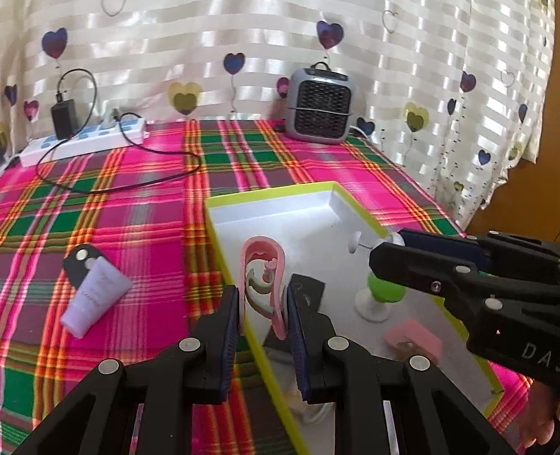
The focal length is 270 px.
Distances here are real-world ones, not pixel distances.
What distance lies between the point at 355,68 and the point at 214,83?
292mm

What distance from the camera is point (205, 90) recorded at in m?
0.456

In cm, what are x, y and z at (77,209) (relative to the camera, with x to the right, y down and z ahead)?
(-24.0, -2.1, 25.4)

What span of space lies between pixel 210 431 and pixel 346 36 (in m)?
0.624

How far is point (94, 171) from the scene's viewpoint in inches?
12.62

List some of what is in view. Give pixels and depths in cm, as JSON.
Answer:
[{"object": "lilac tube", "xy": [96, 298], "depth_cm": 16.1}, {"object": "curtain", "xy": [262, 15], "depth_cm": 37.2}, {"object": "pink clip", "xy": [265, 277], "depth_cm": 12.6}]

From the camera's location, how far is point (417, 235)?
13.9cm

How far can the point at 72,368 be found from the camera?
129 millimetres

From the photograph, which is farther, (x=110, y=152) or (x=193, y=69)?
(x=193, y=69)

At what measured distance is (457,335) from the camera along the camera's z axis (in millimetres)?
172

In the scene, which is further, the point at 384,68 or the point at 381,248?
the point at 384,68

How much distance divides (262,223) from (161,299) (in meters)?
0.128

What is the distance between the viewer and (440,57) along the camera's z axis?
0.448 meters

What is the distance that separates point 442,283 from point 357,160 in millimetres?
379

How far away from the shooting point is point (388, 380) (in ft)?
0.214

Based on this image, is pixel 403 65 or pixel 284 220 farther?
pixel 403 65

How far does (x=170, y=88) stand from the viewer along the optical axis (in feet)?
1.412

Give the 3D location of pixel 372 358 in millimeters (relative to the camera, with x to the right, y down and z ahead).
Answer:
(28, 39, 71)
